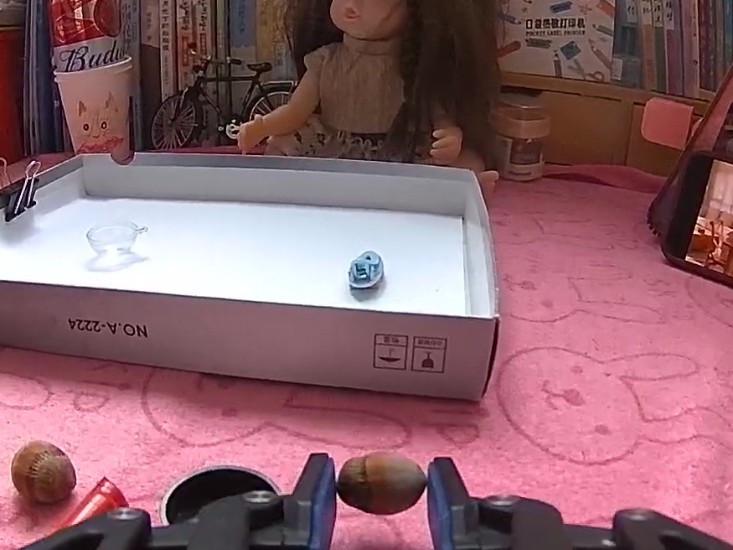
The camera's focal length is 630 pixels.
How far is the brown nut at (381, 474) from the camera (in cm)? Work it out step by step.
True span ≈ 1.5 cm
Opposite edges: (381, 452), (381, 515)
Span in pixels = 515 - 452 = 63 px
Depth = focal length × true span / span in pixels = 630 × 1.5 / 63 = 15.0 cm
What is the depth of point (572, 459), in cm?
20.8
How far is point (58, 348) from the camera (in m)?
0.244
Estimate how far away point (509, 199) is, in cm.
48.2
